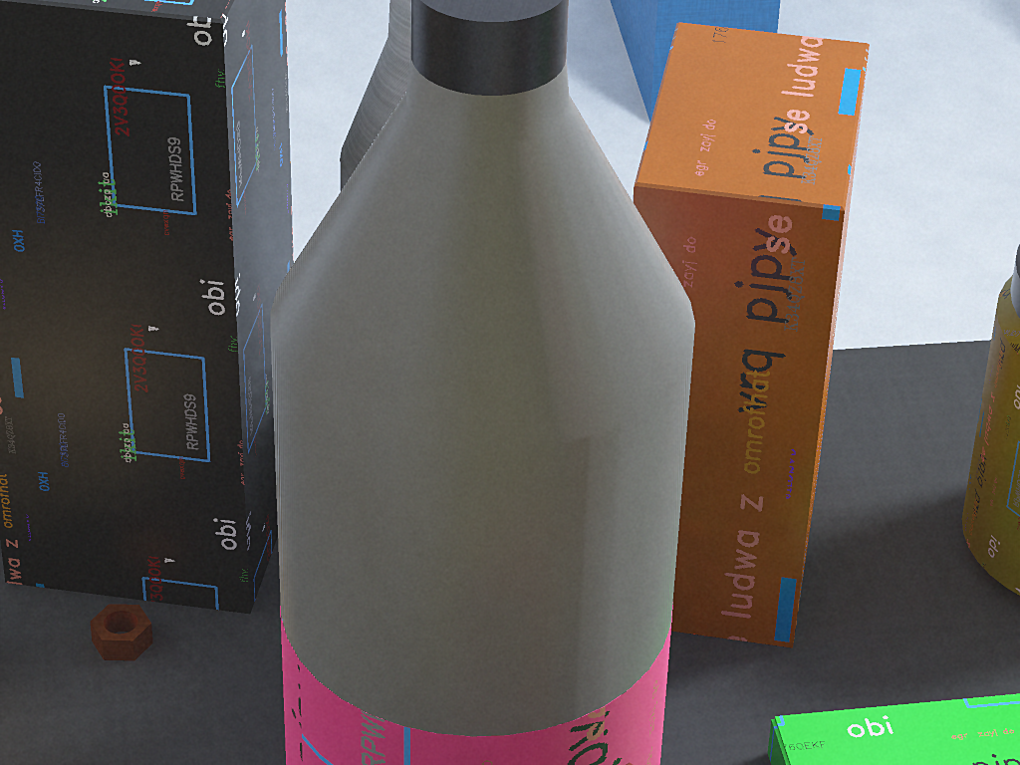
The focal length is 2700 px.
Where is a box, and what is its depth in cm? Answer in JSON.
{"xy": [755, 300], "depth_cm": 74.7}
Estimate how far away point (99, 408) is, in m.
0.788
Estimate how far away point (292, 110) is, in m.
2.617
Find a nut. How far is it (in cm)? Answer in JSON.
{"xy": [118, 623], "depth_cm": 81.9}
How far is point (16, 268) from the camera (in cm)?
76.2
